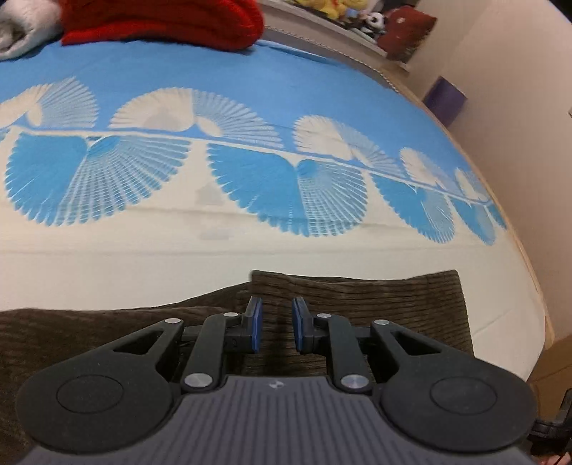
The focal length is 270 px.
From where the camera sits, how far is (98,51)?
392mm

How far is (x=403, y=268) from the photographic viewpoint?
1.189 feet

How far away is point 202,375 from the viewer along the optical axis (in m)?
0.063

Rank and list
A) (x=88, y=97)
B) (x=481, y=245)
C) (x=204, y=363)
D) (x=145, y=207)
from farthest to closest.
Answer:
(x=481, y=245) → (x=88, y=97) → (x=145, y=207) → (x=204, y=363)

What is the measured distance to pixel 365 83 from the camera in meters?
0.874

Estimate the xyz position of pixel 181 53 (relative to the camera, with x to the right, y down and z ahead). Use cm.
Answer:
(-23.2, -43.6, 49.2)

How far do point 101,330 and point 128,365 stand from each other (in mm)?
128

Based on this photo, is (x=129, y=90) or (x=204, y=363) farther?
(x=129, y=90)

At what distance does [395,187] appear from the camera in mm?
486

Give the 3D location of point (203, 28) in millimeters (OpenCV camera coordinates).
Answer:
(-193, -531, 504)

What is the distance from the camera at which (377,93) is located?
85.5cm

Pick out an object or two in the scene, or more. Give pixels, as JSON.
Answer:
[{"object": "pants", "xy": [375, 300]}]

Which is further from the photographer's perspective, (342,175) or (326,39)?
(326,39)

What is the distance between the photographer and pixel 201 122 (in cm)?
36.6

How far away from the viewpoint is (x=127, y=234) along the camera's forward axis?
0.231 metres

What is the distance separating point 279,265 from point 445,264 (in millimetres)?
325

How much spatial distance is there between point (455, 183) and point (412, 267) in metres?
0.475

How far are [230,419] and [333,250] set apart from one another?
289 mm
